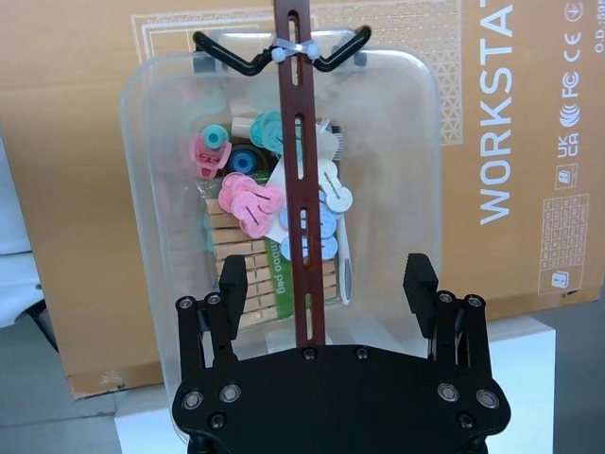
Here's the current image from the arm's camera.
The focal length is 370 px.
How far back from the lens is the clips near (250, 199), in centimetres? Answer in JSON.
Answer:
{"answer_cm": 32.6}
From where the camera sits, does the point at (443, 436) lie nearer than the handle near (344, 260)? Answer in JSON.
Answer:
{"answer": true}
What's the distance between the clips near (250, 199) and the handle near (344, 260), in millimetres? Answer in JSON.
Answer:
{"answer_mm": 127}
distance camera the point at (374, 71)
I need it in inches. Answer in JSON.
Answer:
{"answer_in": 9.3}
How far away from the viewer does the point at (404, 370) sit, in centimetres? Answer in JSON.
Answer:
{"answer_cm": 11.5}
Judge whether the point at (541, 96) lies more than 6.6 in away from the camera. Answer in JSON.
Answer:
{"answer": true}
